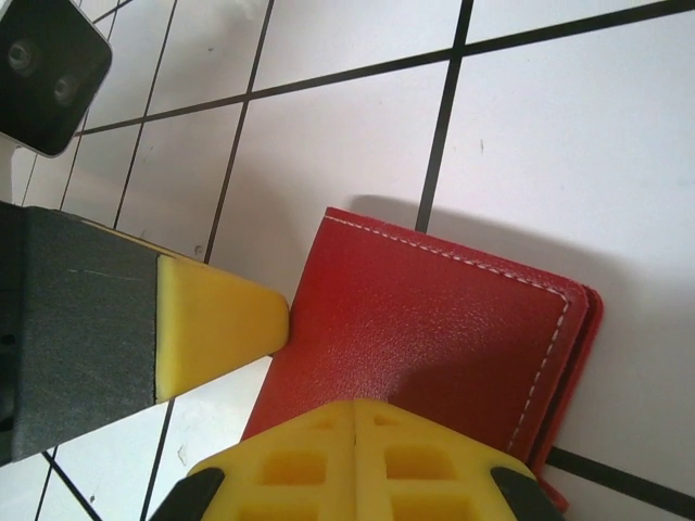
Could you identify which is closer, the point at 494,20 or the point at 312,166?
the point at 494,20

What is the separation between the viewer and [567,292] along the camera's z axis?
0.08 m

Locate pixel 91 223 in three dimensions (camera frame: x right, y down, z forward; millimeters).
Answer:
(-62, -10, 104)

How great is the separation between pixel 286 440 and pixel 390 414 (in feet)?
0.07

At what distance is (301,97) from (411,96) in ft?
0.17

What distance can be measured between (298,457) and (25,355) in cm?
7.0

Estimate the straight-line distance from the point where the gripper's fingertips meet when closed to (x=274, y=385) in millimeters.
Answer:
42

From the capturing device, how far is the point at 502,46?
0.381 ft

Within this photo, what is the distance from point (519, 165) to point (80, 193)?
29.3cm

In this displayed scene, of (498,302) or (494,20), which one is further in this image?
(494,20)

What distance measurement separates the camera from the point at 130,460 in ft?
0.62

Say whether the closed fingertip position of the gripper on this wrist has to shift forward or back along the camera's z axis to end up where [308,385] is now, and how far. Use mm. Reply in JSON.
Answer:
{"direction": "forward", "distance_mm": 26}

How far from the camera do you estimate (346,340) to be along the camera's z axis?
0.373ft

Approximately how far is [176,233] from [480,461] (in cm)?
17.6

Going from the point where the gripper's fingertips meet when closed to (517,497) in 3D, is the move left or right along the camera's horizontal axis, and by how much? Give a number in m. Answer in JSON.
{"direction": "right", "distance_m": 0.020}

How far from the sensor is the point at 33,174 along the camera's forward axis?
37.4 centimetres

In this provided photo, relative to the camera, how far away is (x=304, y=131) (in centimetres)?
15.9

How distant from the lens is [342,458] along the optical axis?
0.07 metres

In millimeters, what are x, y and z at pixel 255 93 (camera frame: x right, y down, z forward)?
(-39, -74, 185)

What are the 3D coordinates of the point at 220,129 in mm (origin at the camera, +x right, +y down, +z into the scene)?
(-58, -62, 196)

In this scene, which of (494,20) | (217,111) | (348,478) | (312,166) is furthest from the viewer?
(217,111)

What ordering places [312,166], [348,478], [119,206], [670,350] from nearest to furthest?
[348,478]
[670,350]
[312,166]
[119,206]

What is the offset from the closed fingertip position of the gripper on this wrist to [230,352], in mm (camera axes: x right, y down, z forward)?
(-32, -12, 18)

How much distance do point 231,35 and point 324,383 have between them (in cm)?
17.7

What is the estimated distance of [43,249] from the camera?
3.84 inches

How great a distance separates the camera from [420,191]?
12.3 centimetres

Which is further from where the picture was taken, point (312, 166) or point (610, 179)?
point (312, 166)
